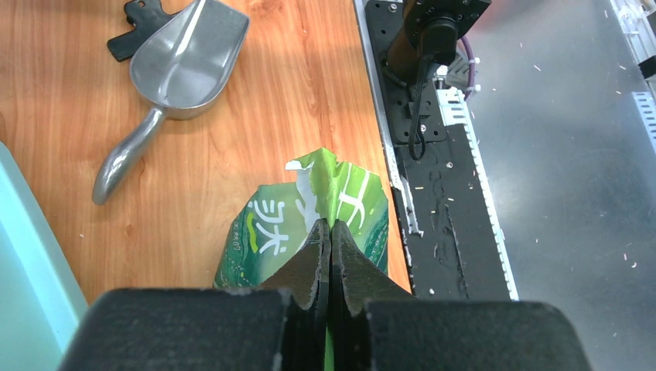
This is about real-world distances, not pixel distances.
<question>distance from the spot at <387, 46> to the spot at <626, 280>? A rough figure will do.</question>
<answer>About 43 cm apart.</answer>
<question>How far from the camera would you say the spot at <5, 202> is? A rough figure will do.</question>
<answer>About 19 cm from the camera.</answer>
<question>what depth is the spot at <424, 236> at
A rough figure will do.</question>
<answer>37 cm, roughly.</answer>
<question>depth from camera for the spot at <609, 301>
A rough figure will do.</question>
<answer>That's 41 cm.</answer>
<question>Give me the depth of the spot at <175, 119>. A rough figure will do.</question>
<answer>Roughly 33 cm.</answer>
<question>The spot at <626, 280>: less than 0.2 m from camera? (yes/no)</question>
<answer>no</answer>
